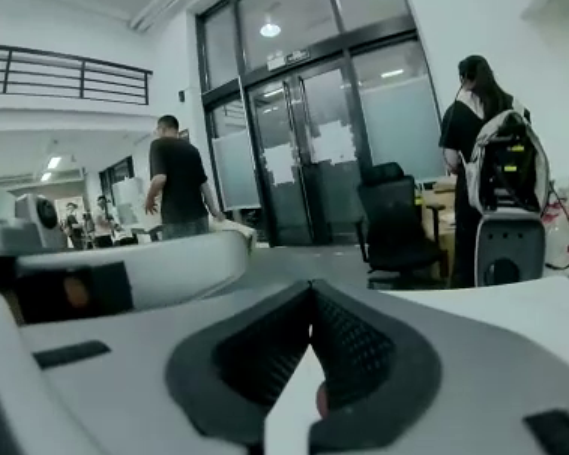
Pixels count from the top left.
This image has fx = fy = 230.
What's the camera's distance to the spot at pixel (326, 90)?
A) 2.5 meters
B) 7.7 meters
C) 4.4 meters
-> A
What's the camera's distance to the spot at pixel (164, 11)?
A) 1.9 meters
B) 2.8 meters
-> B
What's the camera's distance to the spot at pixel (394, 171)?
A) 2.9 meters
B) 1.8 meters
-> B
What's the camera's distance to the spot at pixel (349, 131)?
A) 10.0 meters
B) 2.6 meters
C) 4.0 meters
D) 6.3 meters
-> B
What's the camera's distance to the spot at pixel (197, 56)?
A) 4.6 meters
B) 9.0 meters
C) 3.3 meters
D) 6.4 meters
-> C
